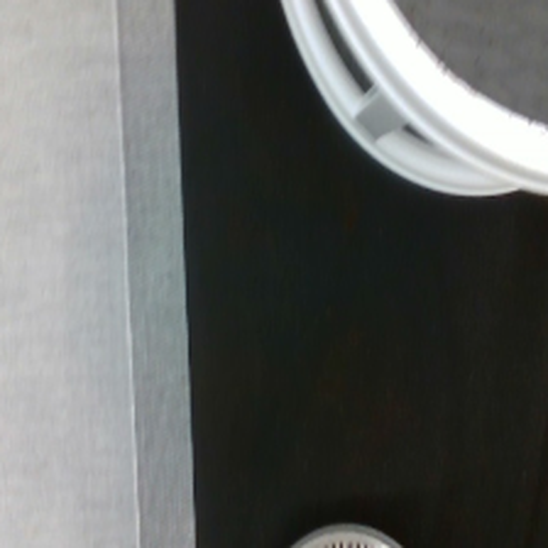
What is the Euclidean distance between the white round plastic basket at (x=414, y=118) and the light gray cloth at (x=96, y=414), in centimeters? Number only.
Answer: 29.0
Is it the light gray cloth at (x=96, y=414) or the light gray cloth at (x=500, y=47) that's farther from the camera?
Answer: light gray cloth at (x=96, y=414)
